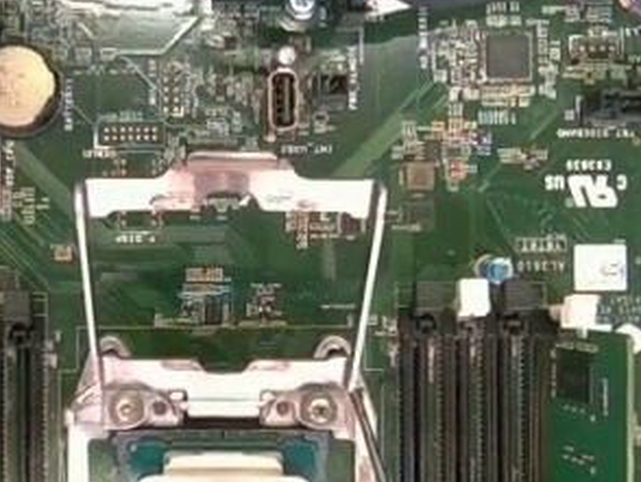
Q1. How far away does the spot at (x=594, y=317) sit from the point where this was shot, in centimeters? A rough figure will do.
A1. 20

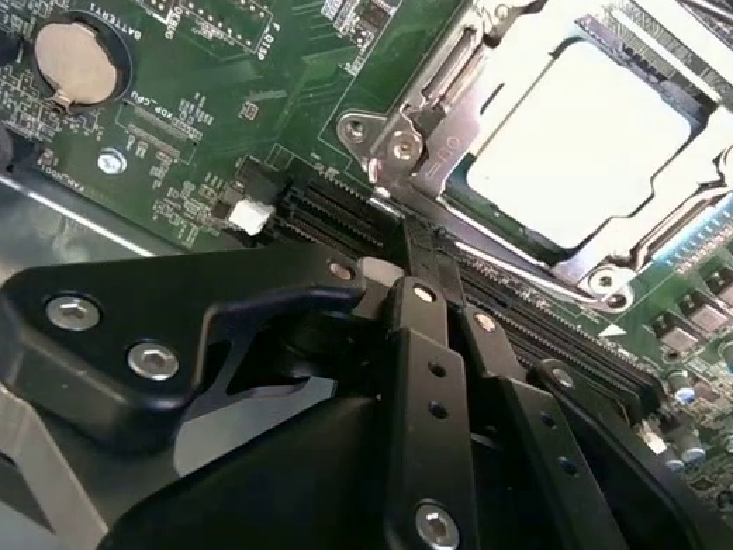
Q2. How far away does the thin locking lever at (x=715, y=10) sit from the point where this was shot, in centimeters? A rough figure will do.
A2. 12

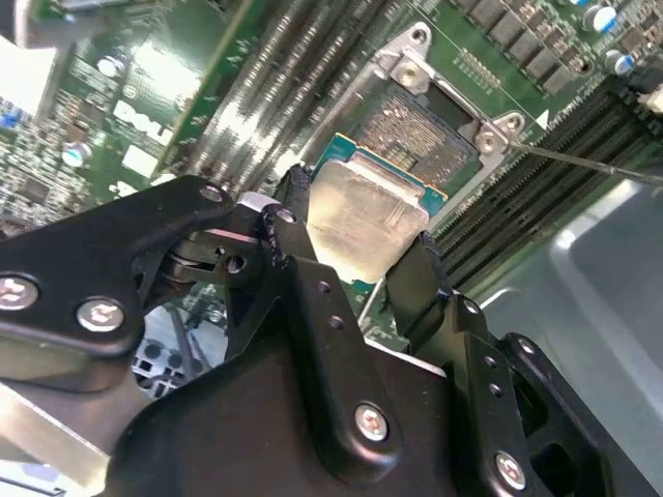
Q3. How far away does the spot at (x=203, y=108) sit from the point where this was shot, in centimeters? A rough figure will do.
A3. 15

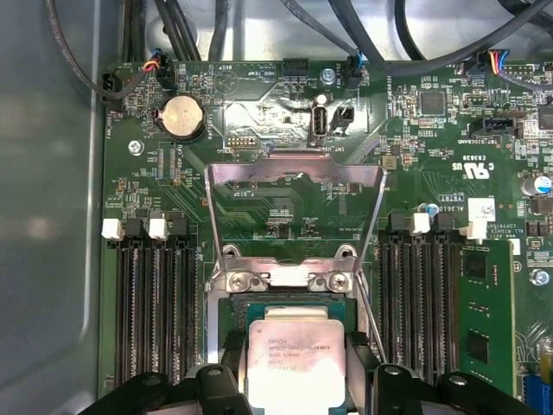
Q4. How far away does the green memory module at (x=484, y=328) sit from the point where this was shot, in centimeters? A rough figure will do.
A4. 14

